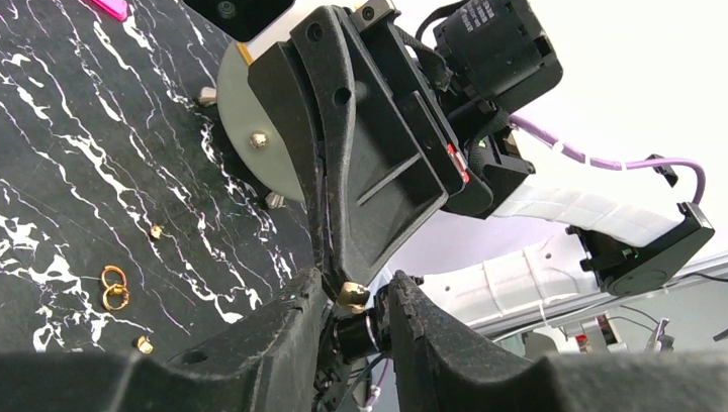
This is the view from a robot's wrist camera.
Prompt: depth of the point at column 89, row 272
In centimetres, please.
Response: Roughly 33.2 centimeters.

Prompt: The point at column 611, row 262 is how far from the camera in centimetres?
Response: Roughly 44.0 centimeters.

Prompt: distance from camera to the point at column 437, row 141 in centimetres?
Response: Roughly 19.9 centimeters.

Prompt: What's the distance from my viewpoint to the point at column 123, row 263 in centimetres?
Response: Roughly 36.3 centimeters.

Prompt: Which of the point at column 305, row 148 and the point at column 38, row 168 is the camera farther from?
Response: The point at column 38, row 168.

Prompt: Estimate, in the real 3D scene, the distance from the point at column 123, row 263 to the point at column 611, row 262. In centimetres, please.
Response: Roughly 45.9 centimeters.

Prompt: What's the depth of the point at column 491, row 24 in this frame in centimetres?
Response: Roughly 24.4 centimeters.

